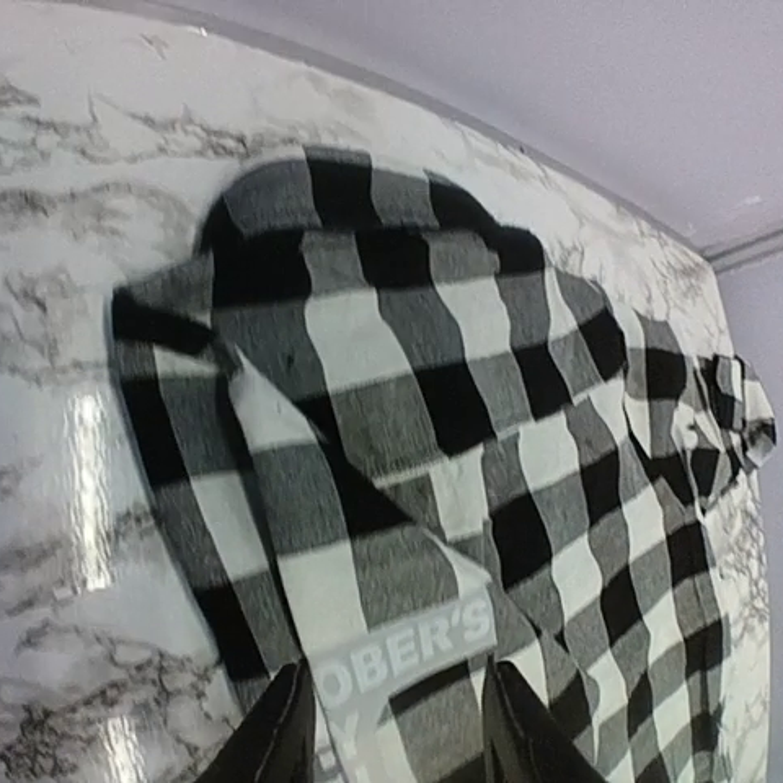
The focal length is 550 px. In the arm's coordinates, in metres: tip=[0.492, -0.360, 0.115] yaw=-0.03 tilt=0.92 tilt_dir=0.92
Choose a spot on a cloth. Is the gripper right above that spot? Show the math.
Cloth: at (428, 457)
Spot straight below the gripper: (226, 627)
Error right in the picture ≈ 0.081 m
Error up in the picture ≈ 0.065 m
Picture right, in the arm's axes = (cos(yaw), sin(yaw)) = (cos(-0.03), sin(-0.03)) = (1.000, -0.030)
Picture up, in the arm's axes = (-sin(yaw), cos(yaw)) = (0.030, 1.000)
Move = error right × picture right + error up × picture up = 0.081 × (1.000, -0.030) + 0.065 × (0.030, 1.000) = (0.083, 0.063) m
Goal = tip + move = (0.492, -0.360) + (0.083, 0.063) = (0.575, -0.297) m
Length of the move = √(0.083² + 0.063²) = 0.104 m
Lined up (within 0.02 m)? 0.104 ≥ 0.02, so no
